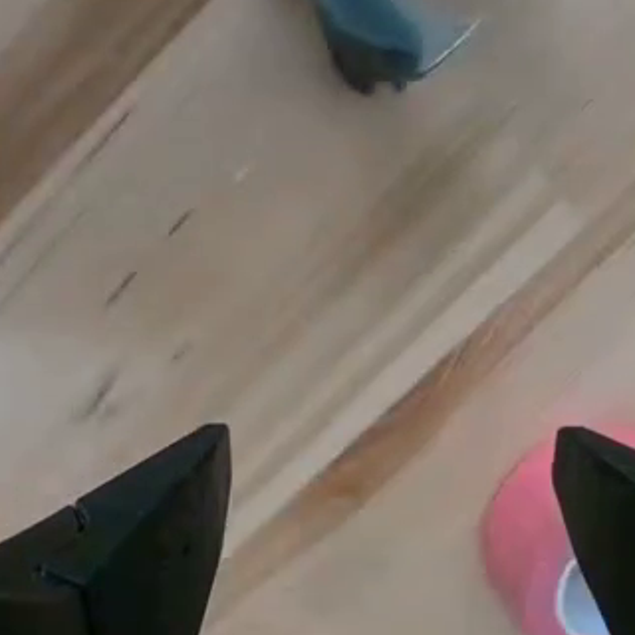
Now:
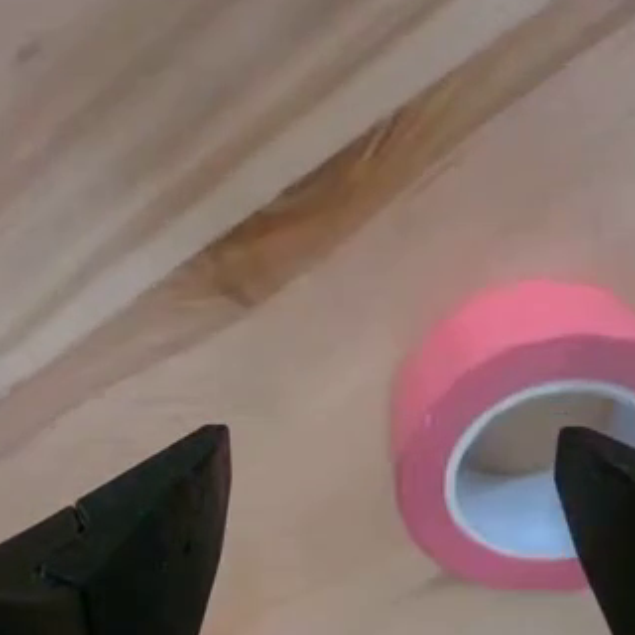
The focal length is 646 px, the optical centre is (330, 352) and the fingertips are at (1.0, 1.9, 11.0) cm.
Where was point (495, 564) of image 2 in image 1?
out of view
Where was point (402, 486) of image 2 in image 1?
[518, 609]
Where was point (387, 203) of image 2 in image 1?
[465, 399]
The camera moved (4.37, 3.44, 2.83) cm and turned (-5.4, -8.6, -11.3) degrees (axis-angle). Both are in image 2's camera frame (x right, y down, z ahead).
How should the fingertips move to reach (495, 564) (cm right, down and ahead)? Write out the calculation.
Same point in image 1: out of view, so can't triangulate
Depth by eye ≈ 13.4 cm
Right of the camera = (x - centre x) * depth / focal length = (495 - 330) * 13.4 / 646 = 3.4 cm
Down from the camera = (y - centre y) * depth / focal length = (564 - 352) * 13.4 / 646 = 4.4 cm
From the fingertips = (right, down, depth) - fingertips = (3.4, 4.4, 13.4) - (1.0, 1.9, 11.0) = (2.4, 2.5, 2.4) cm
Would closing now pinch that exact spot? no
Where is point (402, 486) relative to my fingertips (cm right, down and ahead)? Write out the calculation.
Same point in image 1: (518, 609)
Lens distortion: small
Without the rotation = (518, 609) rotated by (5.4, 8.6, 11.3) degrees = (569, 593)
Shift in x = 569 - 402 = 167 px
Pixels from centre = 569 - 330 = 239 px
Depth = (focal length * move right - pixels from centre * move ahead) / shift = (646 * 4.37 - 239 * 2.83) / 167 = (2823.02 - 676.37) / 167 = 2146.65 / 167 = 12.9 cm
Right of the camera = (x - centre x) * depth / focal length = (402 - 330) * 12.9 / 646 = 1.4 cm
Down from the camera = (y - centre y) * depth / focal length = (486 - 352) * 12.9 / 646 = 2.7 cm
From the fingertips = (right, down, depth) - fingertips = (1.4, 2.7, 12.9) - (1.0, 1.9, 11.0) = (0.4, 0.8, 1.9) cm
Would closing now pinch that exact spot? maybe
